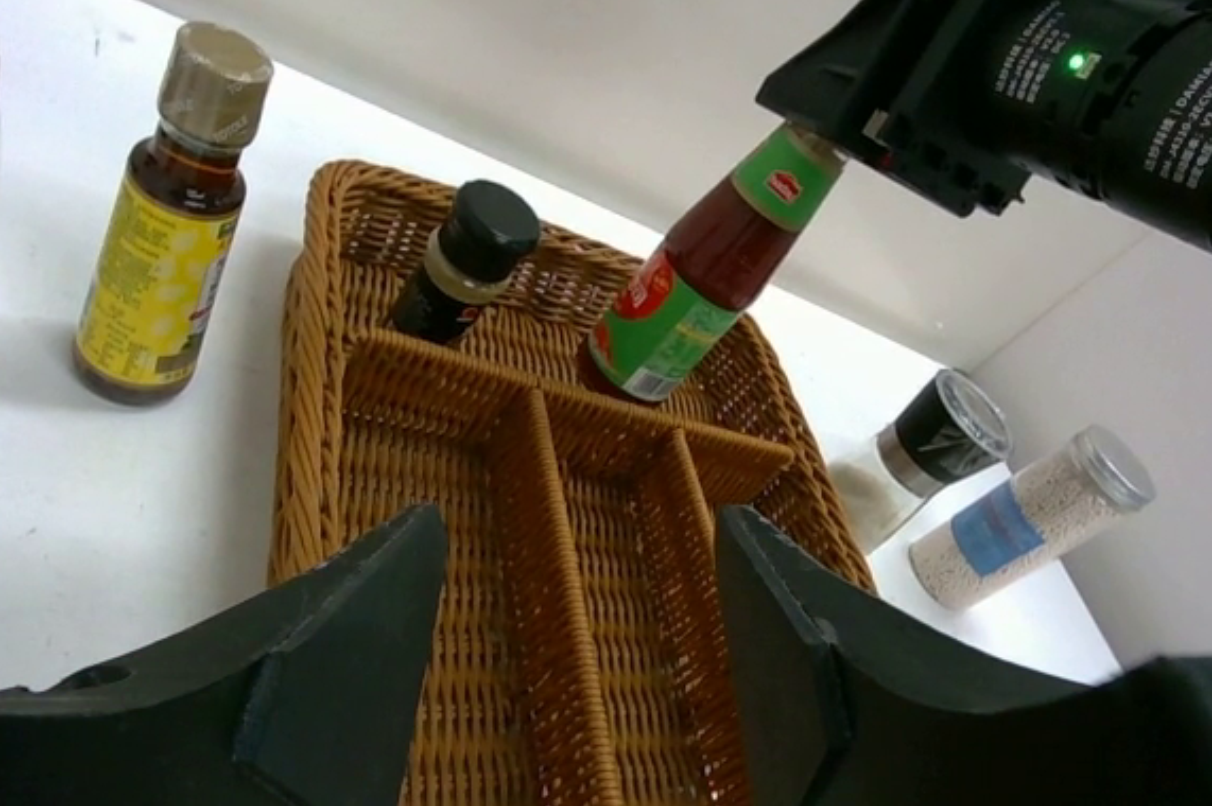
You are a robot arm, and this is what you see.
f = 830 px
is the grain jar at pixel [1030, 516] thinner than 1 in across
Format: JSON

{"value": false}

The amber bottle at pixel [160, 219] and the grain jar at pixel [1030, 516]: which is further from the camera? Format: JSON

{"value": "grain jar"}

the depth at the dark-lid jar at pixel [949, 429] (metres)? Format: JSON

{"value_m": 0.456}

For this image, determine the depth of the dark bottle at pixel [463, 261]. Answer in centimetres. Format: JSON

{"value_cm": 35.4}

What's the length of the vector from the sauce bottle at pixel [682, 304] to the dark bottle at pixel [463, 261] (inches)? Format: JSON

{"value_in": 4.0}

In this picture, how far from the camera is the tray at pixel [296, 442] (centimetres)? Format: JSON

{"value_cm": 29.0}

